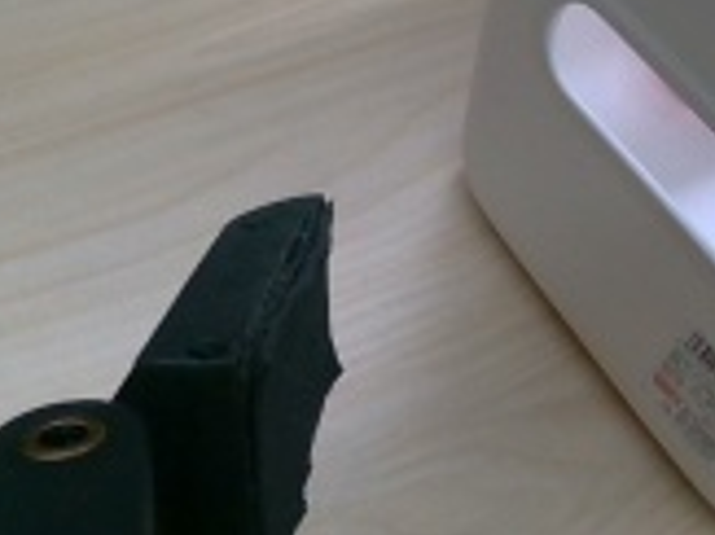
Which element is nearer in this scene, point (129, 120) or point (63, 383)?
point (63, 383)

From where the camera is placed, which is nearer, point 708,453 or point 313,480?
point 708,453

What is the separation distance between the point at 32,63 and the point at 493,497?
0.21m

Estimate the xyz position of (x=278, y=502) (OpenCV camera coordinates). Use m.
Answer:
(-0.006, 0.020, 0.083)

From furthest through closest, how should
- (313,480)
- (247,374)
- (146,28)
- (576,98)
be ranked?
(146,28) > (313,480) > (576,98) > (247,374)

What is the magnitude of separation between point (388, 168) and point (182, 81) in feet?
0.25

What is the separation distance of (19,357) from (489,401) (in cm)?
12.9

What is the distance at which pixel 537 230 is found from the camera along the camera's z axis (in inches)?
10.30

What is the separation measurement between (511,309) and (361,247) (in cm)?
4.9

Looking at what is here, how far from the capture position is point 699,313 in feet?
0.68

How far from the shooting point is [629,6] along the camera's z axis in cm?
18.5

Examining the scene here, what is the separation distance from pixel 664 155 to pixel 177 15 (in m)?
0.18

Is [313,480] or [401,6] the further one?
[401,6]

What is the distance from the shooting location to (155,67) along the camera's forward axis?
1.077 ft

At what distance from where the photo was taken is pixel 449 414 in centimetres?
26.7

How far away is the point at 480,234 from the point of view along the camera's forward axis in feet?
0.98

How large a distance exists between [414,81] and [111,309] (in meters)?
0.13

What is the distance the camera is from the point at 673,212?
0.20 m

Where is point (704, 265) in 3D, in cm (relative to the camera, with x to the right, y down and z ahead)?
(7.5, 0.0, 19.8)

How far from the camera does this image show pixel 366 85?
33.0 cm

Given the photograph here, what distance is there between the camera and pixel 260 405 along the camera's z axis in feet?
0.25

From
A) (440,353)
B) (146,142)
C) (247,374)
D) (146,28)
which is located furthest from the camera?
(146,28)

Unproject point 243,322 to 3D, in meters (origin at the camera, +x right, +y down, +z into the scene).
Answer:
(-0.009, 0.004, 0.080)
